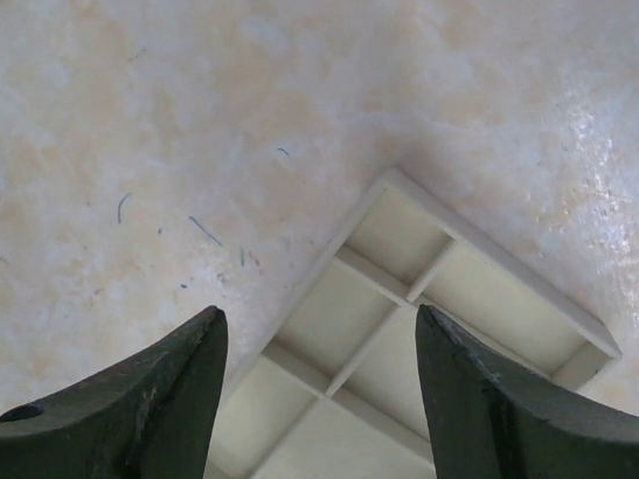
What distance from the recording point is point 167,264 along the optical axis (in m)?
0.30

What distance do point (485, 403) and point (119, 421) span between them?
5.8cm

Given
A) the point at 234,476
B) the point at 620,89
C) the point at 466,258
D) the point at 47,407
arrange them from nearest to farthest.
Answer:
the point at 47,407 < the point at 620,89 < the point at 466,258 < the point at 234,476

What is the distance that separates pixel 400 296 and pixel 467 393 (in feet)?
0.49

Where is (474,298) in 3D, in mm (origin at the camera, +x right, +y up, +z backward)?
(79, -30, -255)

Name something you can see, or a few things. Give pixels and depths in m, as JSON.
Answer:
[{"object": "split tray", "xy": [493, 255], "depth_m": 0.231}]

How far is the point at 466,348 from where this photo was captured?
0.348 ft

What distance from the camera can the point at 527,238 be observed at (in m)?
0.24

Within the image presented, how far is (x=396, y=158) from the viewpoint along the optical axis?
0.25 meters

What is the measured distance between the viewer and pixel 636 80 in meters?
0.21

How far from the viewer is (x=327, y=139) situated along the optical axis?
0.837 ft

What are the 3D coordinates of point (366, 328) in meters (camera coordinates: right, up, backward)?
(0.026, -0.049, -0.276)

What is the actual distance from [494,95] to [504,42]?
2.3cm

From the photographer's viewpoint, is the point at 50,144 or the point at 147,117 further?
the point at 50,144

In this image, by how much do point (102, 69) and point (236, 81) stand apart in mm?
80

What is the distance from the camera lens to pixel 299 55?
0.25 meters

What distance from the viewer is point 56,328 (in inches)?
13.40

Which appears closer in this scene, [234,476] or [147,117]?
[147,117]
